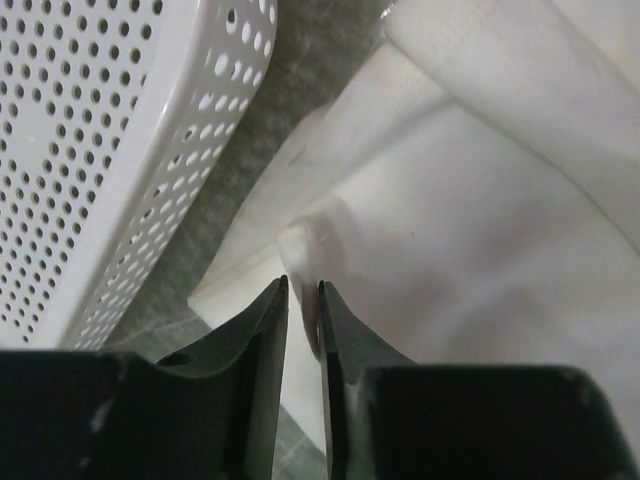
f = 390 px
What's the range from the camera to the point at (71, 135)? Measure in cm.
Roughly 20.2 cm.

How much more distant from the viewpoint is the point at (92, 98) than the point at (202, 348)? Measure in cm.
by 11.0 cm

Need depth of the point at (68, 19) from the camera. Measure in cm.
Around 18.4 cm.

